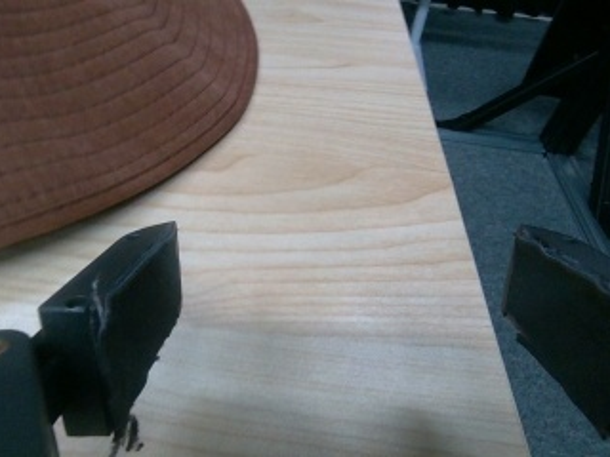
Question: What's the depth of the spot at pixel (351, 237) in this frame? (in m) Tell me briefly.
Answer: Maybe 0.159 m.

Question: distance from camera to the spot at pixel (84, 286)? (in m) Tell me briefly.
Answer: The depth is 0.068 m.

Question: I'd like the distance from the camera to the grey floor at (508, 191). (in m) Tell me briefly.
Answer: It's about 1.128 m away.

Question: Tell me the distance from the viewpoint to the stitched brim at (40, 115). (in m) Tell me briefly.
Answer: Roughly 0.142 m.

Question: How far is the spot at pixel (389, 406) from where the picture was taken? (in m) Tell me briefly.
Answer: Roughly 0.118 m from the viewpoint.

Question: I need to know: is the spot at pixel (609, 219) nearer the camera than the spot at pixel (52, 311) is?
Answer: no

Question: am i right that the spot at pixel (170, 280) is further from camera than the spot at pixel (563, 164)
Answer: no

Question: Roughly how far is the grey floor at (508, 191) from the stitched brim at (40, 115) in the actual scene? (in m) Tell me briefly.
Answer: They're about 1.179 m apart.

